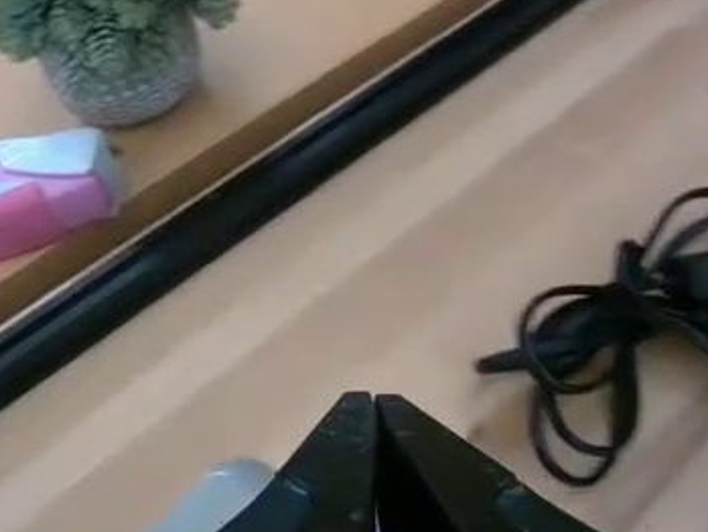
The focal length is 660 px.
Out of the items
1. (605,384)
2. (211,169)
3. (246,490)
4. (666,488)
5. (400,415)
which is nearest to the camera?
(400,415)

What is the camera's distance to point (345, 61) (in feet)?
1.32

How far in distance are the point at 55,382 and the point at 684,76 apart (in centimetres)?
33.7

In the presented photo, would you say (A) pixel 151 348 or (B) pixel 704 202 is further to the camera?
(B) pixel 704 202

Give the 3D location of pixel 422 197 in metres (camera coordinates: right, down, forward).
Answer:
(0.031, -0.031, 0.316)

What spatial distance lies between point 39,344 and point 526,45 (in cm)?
30.0

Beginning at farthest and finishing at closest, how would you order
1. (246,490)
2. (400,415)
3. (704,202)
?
(704,202) → (246,490) → (400,415)

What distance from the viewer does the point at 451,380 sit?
0.825 feet

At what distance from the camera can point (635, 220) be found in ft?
0.96

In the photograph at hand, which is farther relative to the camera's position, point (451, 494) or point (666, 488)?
point (666, 488)

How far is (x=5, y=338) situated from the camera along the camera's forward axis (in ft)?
0.85

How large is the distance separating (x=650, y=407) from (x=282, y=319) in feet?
0.47

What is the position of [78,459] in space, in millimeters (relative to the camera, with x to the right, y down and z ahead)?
(-107, 75, 242)

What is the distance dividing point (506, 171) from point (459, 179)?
0.073 ft

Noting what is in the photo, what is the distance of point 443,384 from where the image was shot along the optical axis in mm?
250

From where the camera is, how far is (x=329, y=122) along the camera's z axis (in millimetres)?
331

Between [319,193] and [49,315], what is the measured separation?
13.7 centimetres

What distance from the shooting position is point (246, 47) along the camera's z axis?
0.43 m

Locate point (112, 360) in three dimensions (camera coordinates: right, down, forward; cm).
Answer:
(-10.3, 4.0, 27.0)

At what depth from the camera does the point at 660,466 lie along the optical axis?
0.732 feet

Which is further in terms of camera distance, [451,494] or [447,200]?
[447,200]

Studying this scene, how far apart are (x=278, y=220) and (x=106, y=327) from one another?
95 mm

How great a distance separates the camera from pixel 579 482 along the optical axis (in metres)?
0.22
